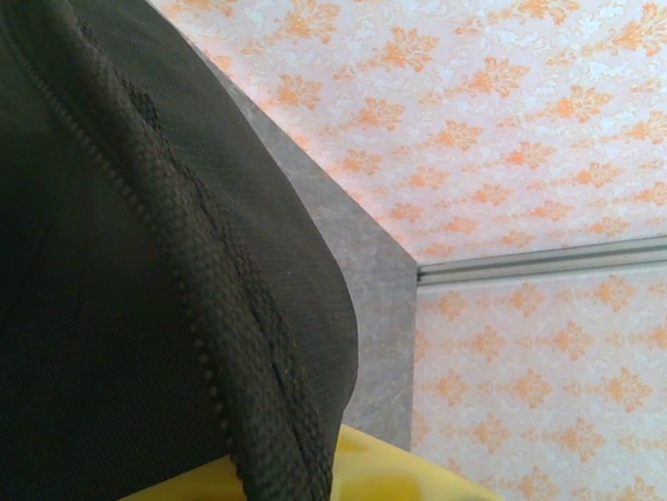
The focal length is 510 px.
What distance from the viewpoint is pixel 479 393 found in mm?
822

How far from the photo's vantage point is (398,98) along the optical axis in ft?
1.78

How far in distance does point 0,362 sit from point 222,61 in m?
0.42

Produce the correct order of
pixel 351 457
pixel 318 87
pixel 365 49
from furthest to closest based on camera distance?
1. pixel 318 87
2. pixel 365 49
3. pixel 351 457

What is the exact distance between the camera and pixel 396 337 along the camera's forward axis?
763mm

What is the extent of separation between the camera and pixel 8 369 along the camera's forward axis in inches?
5.41

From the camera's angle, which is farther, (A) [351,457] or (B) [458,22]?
(B) [458,22]

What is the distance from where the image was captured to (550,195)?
690 millimetres

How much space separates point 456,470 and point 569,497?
15.7 centimetres

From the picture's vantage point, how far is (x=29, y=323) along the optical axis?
14.6 centimetres

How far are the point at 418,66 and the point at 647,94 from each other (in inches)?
8.76

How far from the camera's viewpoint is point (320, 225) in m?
0.61

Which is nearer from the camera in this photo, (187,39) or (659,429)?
(187,39)

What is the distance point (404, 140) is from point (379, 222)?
7.36 inches

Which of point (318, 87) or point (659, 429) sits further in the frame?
point (659, 429)

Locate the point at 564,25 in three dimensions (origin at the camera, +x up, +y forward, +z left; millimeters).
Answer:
(190, 444, -194)

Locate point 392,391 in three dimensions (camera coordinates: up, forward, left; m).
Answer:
(-0.202, 0.729, -0.084)

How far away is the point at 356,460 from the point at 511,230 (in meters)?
0.76

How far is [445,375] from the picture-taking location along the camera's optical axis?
2.823 feet

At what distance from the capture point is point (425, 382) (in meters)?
0.87

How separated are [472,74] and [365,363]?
37.0cm

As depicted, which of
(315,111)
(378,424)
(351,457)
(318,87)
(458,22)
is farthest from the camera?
(378,424)

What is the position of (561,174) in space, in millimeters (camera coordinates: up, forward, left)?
(92, 644, -279)
